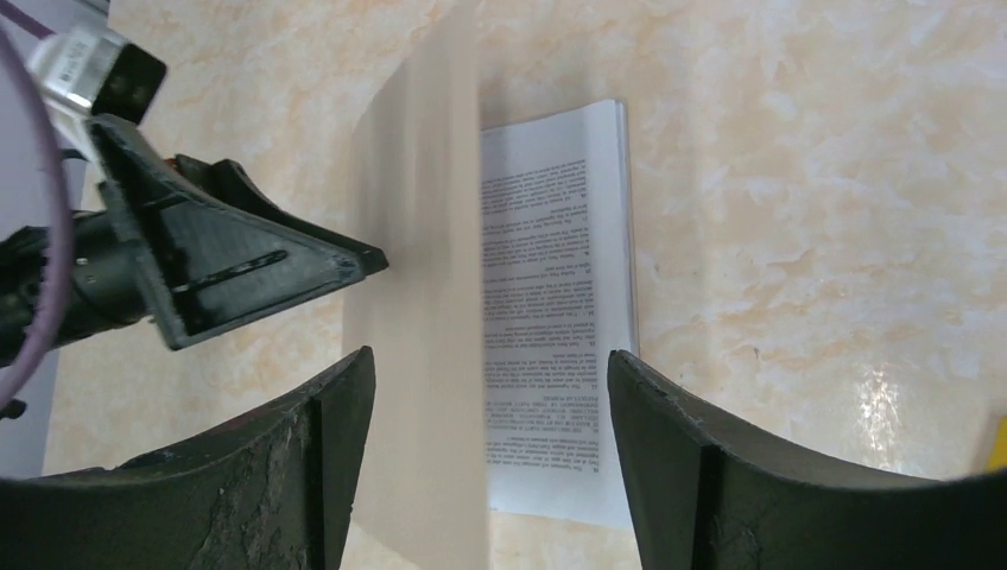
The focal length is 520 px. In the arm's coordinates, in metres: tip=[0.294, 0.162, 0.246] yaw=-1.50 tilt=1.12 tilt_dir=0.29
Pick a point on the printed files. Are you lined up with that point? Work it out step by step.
Printed files: at (552, 309)
Going straight down, the gripper lands at: (633, 379)
Error right in the picture: about -0.056 m
Error up in the picture: about 0.052 m
Picture right, in the arm's axes = (cos(yaw), sin(yaw)) = (cos(-1.50), sin(-1.50)) = (0.071, -0.997)
Picture up, in the arm's axes = (-sin(yaw), cos(yaw)) = (0.997, 0.071)
Move = error right * picture right + error up * picture up = -0.056 * (0.071, -0.997) + 0.052 * (0.997, 0.071) = (0.048, 0.060) m
Goal = tip + move = (0.294, 0.162) + (0.048, 0.060) = (0.342, 0.222) m
Distance to move = sqrt(0.048^2 + 0.060^2) = 0.077 m
Lined up (within 0.02 m)? 0.077 >= 0.02, so no
